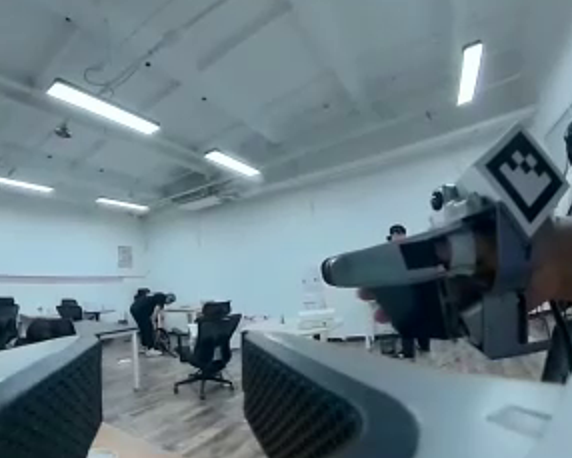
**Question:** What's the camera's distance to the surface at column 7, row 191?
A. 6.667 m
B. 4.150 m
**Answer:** B.

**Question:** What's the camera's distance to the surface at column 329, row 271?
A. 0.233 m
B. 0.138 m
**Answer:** A.

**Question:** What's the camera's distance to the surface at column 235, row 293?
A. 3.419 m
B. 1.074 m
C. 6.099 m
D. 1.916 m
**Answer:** C.

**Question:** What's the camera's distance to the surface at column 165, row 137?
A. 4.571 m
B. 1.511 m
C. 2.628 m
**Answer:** A.

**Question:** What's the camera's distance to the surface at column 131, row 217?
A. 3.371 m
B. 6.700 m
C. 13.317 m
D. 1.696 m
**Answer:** B.

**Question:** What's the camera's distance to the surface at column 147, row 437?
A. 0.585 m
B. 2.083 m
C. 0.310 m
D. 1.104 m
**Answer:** B.

